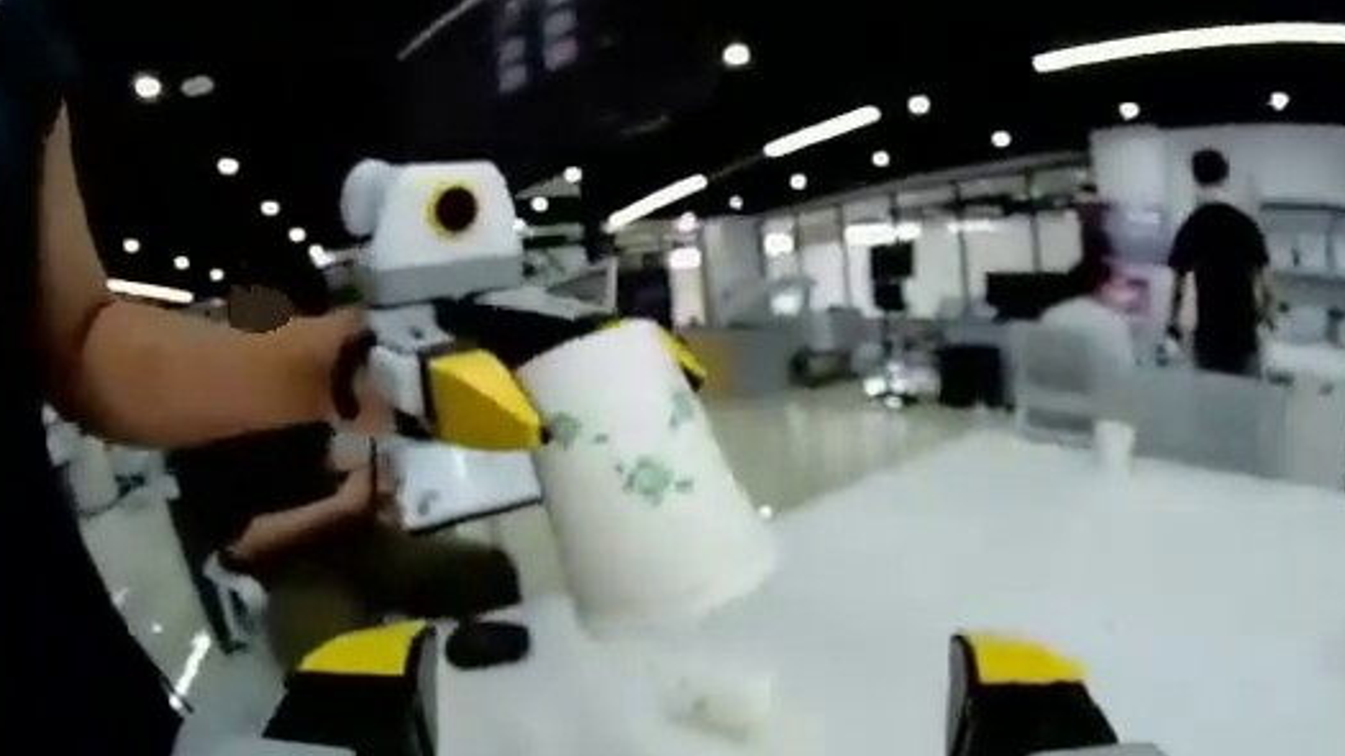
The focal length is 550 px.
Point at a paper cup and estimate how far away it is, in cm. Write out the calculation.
Pixel: (664, 542)
Edge pixels: (560, 346), (695, 617)
Size in the image = sqrt((695 - 560)^2 + (617 - 346)^2) = 303 px
Actual size: about 8.5 cm
Distance from the camera = focal length * actual size / size in the image = 550 * 8.5 / 303 = 15.4 cm
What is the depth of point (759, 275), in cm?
624.6
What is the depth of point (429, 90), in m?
0.713
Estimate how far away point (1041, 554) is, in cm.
56.7
